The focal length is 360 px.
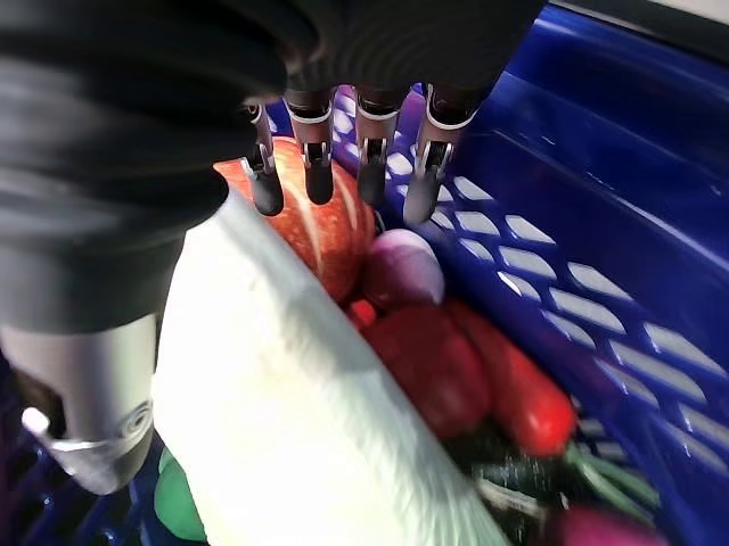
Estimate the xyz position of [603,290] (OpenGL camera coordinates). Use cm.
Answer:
(10.3, 0.0, -14.6)

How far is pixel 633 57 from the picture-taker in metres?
0.093

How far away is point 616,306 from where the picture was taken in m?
0.144

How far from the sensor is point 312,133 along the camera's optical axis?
0.140m

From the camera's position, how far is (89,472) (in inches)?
3.38

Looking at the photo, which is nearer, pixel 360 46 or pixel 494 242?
pixel 360 46

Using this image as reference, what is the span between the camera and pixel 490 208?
0.576ft

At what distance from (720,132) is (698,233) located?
2.9 cm

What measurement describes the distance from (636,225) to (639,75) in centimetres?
4.5

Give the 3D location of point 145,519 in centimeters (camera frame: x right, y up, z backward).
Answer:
(-13.0, -14.9, -23.9)

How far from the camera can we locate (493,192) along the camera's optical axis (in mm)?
166

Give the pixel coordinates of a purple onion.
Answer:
(401,267)

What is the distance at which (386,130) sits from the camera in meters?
0.144

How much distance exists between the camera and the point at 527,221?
15.8 centimetres

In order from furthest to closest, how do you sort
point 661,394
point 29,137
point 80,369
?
point 661,394
point 80,369
point 29,137

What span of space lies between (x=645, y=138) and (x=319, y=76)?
0.092m

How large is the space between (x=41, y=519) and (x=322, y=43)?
26.6 centimetres

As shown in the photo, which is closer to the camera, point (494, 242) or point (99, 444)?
point (99, 444)
